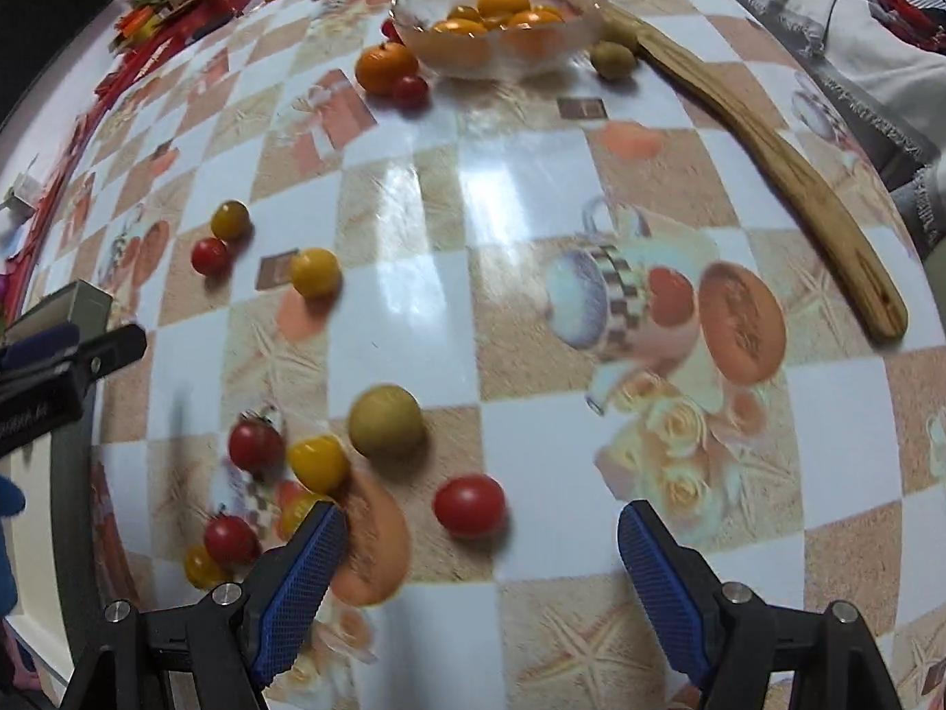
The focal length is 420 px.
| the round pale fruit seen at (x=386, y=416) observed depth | 13.8 centimetres |
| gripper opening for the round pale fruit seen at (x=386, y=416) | 2.6 centimetres |
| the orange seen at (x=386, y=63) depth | 17.6 centimetres |
